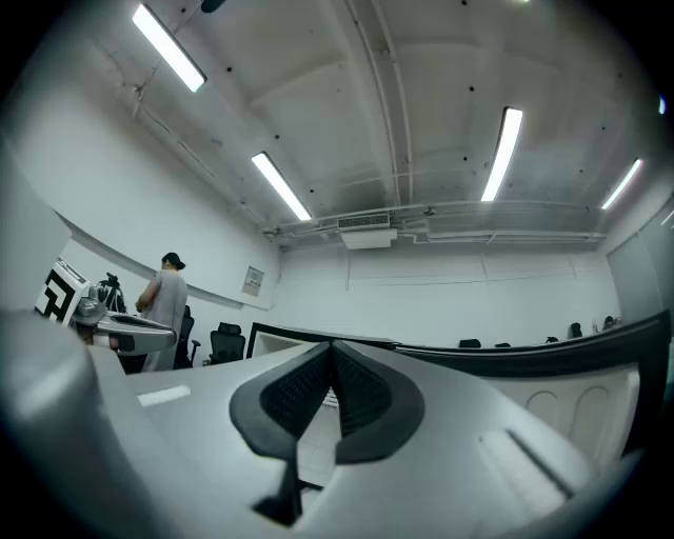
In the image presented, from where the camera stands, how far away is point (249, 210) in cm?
266.2

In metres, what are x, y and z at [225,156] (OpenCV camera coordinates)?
(-1.682, -1.693, 1.856)

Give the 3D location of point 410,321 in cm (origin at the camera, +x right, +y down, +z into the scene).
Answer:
(116.3, 86.0, 229.1)

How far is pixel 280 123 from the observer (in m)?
1.503

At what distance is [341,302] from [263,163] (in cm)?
241.9

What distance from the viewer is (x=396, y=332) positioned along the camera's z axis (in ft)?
7.584

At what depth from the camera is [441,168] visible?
6.149 feet

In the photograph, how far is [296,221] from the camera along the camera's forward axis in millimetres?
2928

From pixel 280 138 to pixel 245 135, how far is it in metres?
0.493

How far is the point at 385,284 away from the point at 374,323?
2.252 ft

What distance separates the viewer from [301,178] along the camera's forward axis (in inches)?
91.23

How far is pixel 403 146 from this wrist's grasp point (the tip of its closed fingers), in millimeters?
2363

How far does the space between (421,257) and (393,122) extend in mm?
2081

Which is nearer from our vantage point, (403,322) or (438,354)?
(438,354)

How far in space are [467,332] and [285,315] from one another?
327.2cm

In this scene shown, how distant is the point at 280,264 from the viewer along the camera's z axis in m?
3.742

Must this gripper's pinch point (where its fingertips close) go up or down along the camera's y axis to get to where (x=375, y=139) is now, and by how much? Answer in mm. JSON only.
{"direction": "up", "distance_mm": 1612}

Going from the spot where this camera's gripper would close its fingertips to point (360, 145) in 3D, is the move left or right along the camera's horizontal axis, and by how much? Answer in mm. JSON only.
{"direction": "right", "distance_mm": 326}

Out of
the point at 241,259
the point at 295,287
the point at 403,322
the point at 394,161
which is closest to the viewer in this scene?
the point at 394,161

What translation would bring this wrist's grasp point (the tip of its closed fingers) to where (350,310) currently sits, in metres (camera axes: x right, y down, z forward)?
(0.256, 0.705, 2.620)

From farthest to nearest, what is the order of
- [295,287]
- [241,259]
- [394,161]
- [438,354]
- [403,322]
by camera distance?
[295,287] → [241,259] → [403,322] → [394,161] → [438,354]

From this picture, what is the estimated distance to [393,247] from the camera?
2.846 meters

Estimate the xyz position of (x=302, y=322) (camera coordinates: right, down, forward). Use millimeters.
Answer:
(-644, 1088, 2969)

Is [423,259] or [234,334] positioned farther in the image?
[423,259]

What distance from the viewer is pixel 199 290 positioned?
212.2 cm

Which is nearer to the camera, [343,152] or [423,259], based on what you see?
[343,152]

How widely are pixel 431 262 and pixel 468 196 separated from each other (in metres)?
1.360
